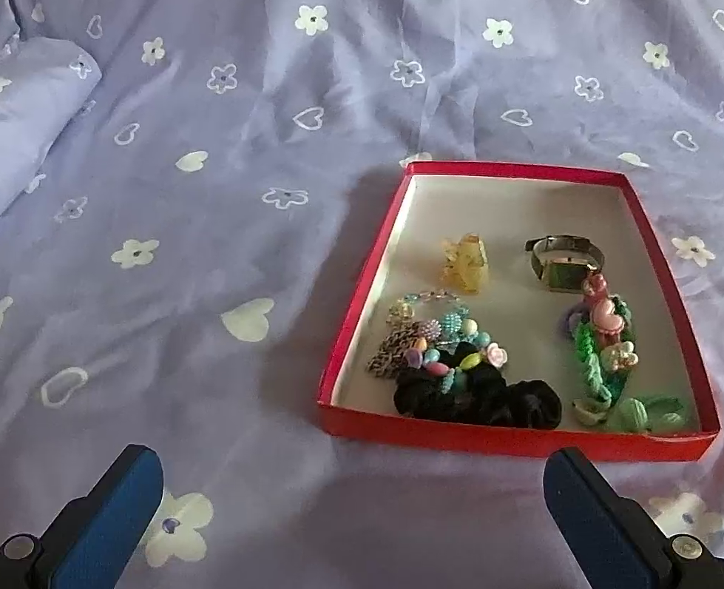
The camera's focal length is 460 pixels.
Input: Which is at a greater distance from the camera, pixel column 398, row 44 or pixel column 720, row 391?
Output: Pixel column 398, row 44
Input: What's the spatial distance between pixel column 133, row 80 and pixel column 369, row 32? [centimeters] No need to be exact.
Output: 34 centimetres
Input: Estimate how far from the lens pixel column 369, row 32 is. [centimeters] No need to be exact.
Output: 51 centimetres
